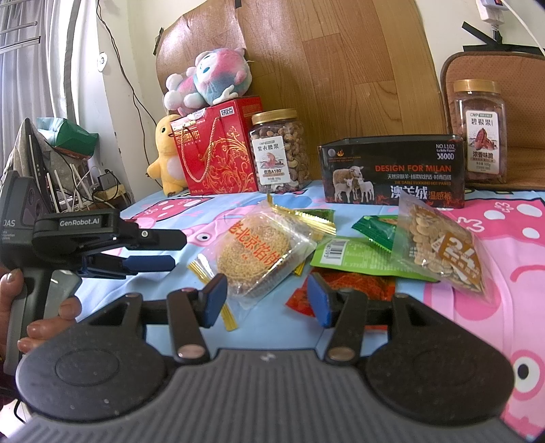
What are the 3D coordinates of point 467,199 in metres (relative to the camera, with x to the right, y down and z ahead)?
(0.283, -0.026, 0.271)

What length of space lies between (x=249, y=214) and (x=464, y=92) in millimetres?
400

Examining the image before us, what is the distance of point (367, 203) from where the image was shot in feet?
1.10

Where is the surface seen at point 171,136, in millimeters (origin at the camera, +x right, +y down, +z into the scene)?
(-243, -213, 608)

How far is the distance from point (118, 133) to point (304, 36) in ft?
2.27

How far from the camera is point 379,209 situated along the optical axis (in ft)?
1.02

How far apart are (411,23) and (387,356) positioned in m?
0.57

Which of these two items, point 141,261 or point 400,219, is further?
point 141,261

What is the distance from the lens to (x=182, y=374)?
0.160ft

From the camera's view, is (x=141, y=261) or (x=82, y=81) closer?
(x=141, y=261)

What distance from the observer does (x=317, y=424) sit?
0.04 metres

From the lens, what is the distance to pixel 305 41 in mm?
465

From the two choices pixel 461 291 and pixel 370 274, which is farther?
pixel 370 274

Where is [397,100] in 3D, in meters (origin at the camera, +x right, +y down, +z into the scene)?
(0.272, -0.242, 0.431)

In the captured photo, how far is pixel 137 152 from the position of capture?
0.83 m

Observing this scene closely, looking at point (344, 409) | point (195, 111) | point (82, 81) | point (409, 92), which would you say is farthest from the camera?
point (82, 81)

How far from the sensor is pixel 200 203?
0.53 metres

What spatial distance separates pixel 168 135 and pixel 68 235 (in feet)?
1.74

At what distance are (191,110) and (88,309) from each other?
490mm

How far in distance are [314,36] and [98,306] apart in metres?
0.62

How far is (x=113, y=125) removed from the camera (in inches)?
29.20

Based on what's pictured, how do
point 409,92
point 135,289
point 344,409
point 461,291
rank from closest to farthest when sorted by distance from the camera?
point 344,409
point 461,291
point 135,289
point 409,92

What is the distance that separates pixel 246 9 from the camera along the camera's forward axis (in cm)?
48.5
